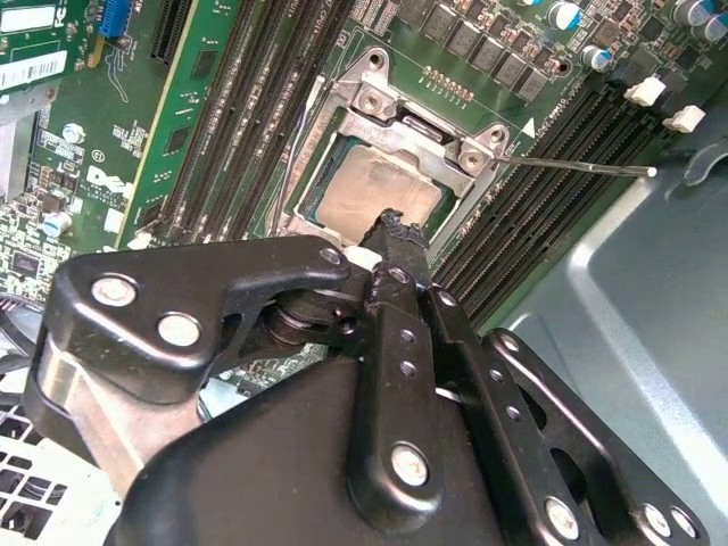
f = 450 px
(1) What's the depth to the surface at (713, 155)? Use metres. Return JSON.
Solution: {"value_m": 0.161}
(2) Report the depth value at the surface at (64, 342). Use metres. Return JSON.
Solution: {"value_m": 0.066}
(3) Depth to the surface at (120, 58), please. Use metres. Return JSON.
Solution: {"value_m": 0.165}
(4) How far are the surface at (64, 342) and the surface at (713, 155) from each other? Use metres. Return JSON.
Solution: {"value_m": 0.202}
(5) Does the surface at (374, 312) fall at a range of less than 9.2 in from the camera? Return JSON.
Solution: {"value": true}
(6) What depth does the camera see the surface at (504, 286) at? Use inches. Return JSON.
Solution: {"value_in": 8.6}
